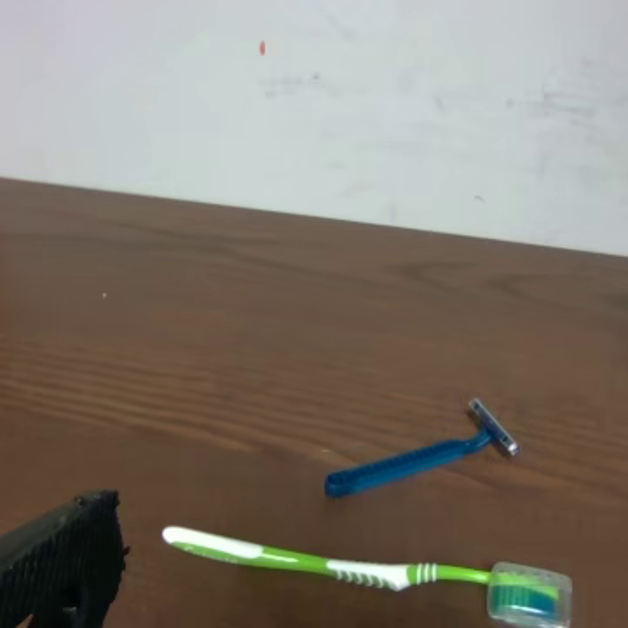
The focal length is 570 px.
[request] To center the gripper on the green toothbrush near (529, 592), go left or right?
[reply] Right.
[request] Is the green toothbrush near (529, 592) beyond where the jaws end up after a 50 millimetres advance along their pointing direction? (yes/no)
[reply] Yes.
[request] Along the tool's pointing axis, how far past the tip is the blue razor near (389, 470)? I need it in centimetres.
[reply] Approx. 17.6 centimetres.
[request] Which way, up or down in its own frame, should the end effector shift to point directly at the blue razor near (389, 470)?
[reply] Down.
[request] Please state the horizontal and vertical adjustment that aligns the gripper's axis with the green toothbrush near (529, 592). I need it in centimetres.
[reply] Right 6.8 centimetres, then down 15.0 centimetres.
